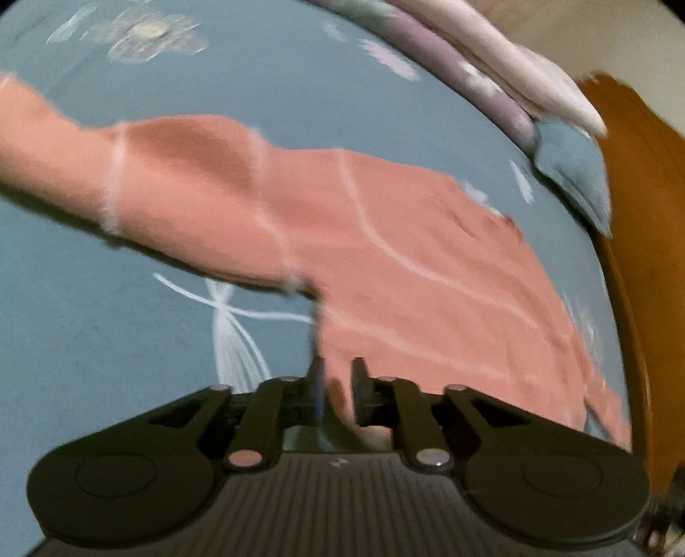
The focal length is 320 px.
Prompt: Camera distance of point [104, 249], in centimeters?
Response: 16.2 cm

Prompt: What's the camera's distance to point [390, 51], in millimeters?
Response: 571 mm

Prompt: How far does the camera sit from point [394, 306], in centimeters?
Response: 24.9 cm

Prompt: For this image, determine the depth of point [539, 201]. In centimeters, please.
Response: 63.4 cm

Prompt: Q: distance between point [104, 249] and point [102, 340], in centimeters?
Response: 5.9 cm

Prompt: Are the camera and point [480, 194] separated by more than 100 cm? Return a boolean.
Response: False

